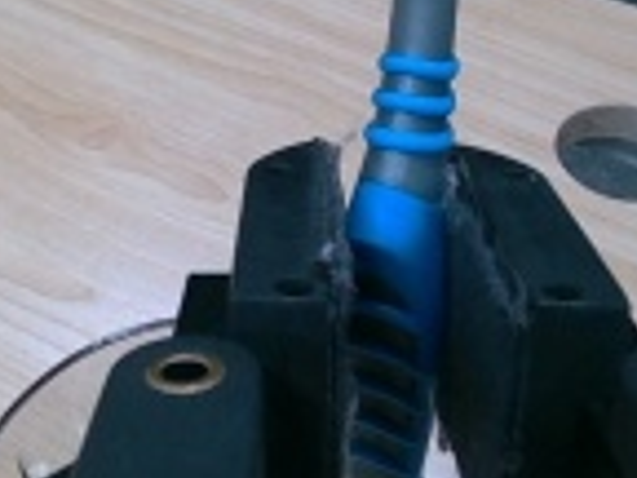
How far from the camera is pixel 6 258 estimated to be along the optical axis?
0.322m

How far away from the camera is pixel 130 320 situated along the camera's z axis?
30.5 cm

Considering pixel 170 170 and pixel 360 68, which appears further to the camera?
pixel 360 68

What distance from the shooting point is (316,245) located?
86 mm

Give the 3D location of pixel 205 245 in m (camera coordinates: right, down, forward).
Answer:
(-0.038, 0.002, 0.323)

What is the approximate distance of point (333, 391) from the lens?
0.080 m

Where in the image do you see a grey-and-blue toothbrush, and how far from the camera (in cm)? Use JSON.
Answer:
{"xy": [400, 263], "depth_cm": 9.7}

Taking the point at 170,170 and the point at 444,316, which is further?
the point at 170,170

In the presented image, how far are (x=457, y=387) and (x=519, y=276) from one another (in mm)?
18

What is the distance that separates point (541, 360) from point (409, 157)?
2.8cm

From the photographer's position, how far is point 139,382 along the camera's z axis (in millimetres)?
72

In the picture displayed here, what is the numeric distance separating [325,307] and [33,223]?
0.894ft

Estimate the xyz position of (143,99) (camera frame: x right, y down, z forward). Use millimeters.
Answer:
(-68, -54, 371)

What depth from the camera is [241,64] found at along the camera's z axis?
38.4 centimetres

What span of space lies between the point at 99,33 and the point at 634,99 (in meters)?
0.217

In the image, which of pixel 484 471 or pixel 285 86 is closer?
pixel 484 471

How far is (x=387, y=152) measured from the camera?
97mm

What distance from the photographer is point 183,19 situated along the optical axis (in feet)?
1.321
